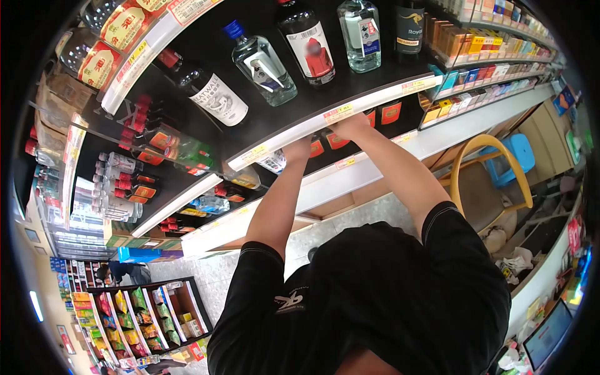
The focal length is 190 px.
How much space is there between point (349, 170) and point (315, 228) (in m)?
0.873

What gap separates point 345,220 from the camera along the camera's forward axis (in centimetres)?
139.3

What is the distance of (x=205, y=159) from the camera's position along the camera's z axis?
406 millimetres

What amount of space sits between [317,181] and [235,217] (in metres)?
0.353

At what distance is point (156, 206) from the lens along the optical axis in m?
0.480

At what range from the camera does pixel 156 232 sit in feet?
2.136

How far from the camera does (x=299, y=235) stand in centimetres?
148.1

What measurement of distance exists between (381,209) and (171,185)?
129.1 cm

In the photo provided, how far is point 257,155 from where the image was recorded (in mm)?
412

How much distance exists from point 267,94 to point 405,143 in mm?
495

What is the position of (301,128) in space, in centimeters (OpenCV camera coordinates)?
(-1.2, -14.0, 38.3)

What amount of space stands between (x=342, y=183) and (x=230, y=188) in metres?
0.404

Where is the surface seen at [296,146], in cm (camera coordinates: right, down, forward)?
(-2.7, -12.4, 47.0)

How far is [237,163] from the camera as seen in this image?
41.5 cm

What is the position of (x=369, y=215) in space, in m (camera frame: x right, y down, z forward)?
(0.461, 0.144, 1.360)

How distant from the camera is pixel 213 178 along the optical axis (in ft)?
1.418

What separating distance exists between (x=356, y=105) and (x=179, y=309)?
2330 millimetres

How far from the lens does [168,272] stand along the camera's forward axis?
181.8 centimetres
